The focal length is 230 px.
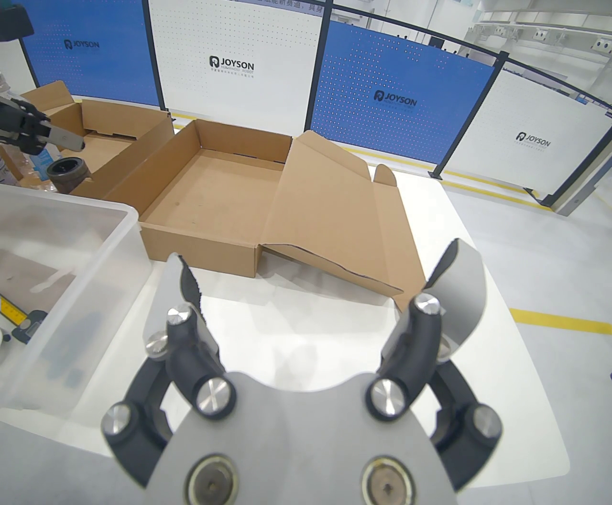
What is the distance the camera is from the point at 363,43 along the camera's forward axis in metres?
1.764

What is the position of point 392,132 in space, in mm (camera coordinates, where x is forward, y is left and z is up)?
(2231, -866, 1096)

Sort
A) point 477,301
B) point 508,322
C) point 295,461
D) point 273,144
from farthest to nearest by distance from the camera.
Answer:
1. point 273,144
2. point 508,322
3. point 477,301
4. point 295,461

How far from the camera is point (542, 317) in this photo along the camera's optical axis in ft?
4.407

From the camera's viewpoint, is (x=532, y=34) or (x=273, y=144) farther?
(x=532, y=34)

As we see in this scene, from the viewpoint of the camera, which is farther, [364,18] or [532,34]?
[532,34]

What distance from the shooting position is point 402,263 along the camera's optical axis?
377 millimetres

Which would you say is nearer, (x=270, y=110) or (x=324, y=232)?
(x=324, y=232)

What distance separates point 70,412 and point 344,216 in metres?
0.401

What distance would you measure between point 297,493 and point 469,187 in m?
2.961

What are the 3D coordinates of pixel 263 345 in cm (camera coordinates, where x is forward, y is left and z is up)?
(26.1, 4.8, -11.7)

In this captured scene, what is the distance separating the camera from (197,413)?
0.055m

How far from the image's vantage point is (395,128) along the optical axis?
86.70 inches

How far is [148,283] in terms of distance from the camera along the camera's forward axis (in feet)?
0.945

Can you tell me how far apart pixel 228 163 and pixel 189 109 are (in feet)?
7.863

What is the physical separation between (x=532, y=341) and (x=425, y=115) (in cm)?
196.0

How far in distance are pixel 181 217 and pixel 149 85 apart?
2685 mm

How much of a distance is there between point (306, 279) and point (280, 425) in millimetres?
277

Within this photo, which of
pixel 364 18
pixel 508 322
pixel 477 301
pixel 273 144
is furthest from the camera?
pixel 364 18

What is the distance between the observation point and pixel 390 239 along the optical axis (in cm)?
40.9

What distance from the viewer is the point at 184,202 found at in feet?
1.286

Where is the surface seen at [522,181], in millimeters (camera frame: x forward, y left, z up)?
(2377, -2378, 671)

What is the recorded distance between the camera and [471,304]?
0.082m
